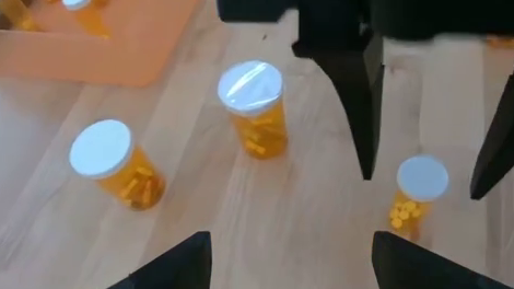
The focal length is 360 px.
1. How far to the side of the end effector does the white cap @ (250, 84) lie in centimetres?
1.8 centimeters to the left.
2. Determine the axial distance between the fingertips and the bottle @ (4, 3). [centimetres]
32.2 centimeters.
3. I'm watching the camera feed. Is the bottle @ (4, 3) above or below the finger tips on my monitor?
Above.
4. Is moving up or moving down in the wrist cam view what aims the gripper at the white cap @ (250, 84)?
Up.
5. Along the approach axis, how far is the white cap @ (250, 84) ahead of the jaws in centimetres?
15.4 centimeters.
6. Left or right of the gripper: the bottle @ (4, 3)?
Left.
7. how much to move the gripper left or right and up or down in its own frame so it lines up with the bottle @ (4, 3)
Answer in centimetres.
28.7 centimeters to the left, 11.2 centimeters up.
